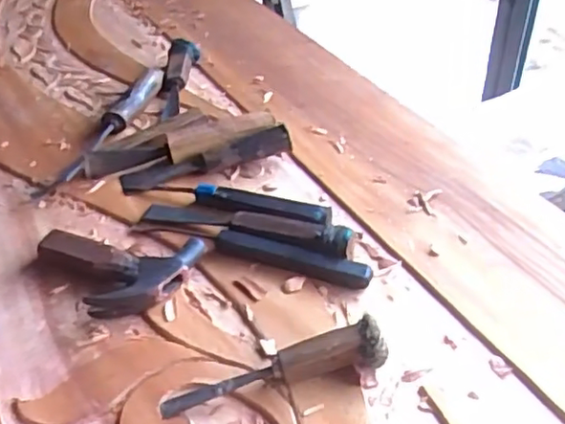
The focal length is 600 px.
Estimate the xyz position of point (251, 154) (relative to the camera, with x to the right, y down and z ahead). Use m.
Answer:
(-0.034, -0.065, 0.689)

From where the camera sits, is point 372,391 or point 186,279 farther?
point 186,279

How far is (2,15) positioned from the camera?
1.007 metres

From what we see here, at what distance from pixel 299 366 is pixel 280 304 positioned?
3.24 inches

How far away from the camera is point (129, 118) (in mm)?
765

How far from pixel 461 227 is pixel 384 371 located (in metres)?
0.188

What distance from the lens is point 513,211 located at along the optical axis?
63.2cm

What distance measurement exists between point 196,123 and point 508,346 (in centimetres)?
42.2

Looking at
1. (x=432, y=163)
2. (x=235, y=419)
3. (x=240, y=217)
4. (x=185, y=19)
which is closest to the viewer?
(x=235, y=419)

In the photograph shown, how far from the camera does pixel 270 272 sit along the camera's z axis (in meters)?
0.573

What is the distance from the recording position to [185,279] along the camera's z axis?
56.6cm

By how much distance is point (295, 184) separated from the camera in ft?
2.205

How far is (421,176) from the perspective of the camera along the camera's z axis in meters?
0.671

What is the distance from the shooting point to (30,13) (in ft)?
3.343

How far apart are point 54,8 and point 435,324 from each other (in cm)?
87.5

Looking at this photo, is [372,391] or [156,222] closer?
[372,391]

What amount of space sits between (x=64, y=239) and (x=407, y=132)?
405 millimetres

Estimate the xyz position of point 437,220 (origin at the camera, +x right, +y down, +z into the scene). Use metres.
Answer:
(0.160, 0.009, 0.617)

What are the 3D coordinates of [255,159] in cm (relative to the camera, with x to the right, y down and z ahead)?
(-3.0, -6.1, 69.7)

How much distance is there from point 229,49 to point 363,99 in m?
0.235

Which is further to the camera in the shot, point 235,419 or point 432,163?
point 432,163

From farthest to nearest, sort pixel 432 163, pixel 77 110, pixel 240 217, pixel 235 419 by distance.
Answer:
pixel 77 110
pixel 432 163
pixel 240 217
pixel 235 419

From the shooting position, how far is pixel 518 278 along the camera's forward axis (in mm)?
554
